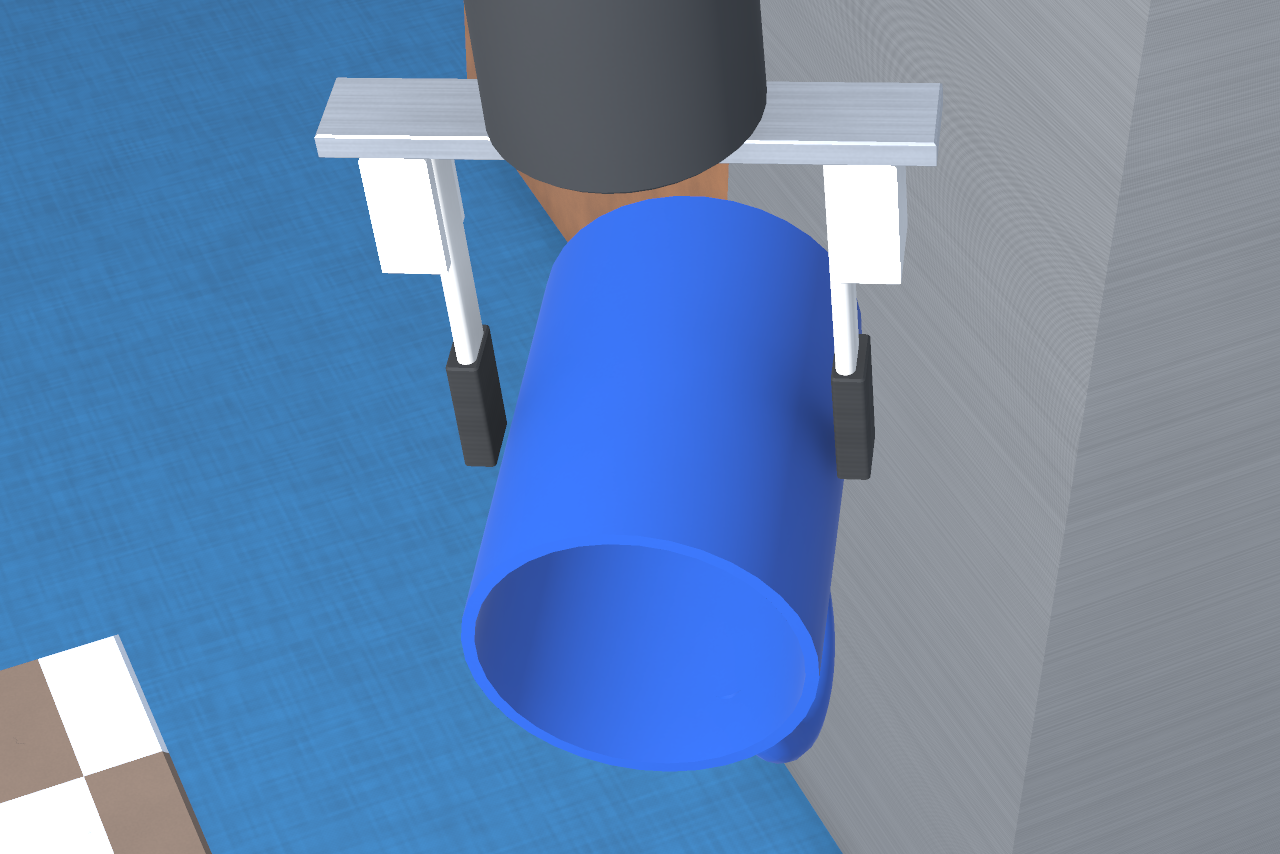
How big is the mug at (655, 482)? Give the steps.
Real size ~ 13.3 cm
Edges: (641, 769), (670, 197)
Size in the image = sqrt((670 - 641)**2 + (769 - 197)**2) = 573 px
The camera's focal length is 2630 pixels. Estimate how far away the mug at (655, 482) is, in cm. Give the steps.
Depth = focal length * real size / size in the image = 2630 * 13.3 / 573 = 61.0 cm
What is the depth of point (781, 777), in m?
1.797
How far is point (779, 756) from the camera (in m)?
0.613
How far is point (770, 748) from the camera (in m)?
0.610
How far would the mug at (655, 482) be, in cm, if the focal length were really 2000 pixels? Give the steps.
Depth = focal length * real size / size in the image = 2000 * 13.3 / 573 = 46.4 cm
